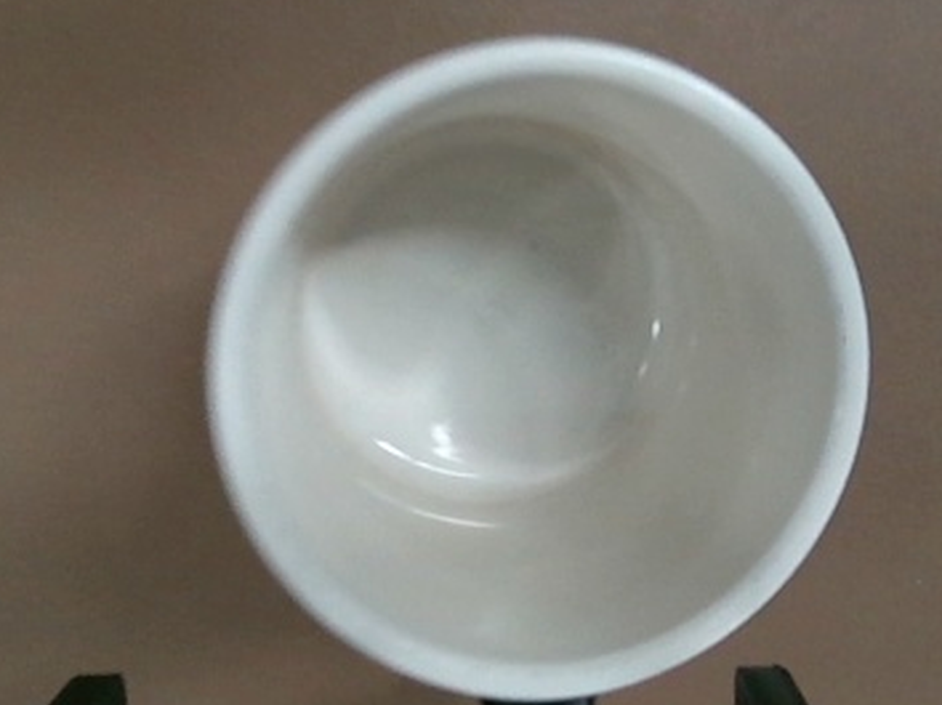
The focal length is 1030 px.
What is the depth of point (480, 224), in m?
0.209
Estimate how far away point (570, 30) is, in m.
0.228
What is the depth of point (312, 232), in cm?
20.3
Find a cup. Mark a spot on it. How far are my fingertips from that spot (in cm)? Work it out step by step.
Where the fingertips would meet: pixel (433, 682), depth: about 16.4 cm
Cup: pixel (538, 355), depth: about 21.3 cm
Forward = object depth - fingertip depth = 21.3 - 16.4 = 4.9 cm
Right of the fingertips: about 1.9 cm
Down from the fingertips: about -5.0 cm
Straight-line distance = sqrt(forward^2 + right^2 + down^2) = sqrt(4.9^2 + 1.9^2 + (-5.0)^2) = 7.3 cm
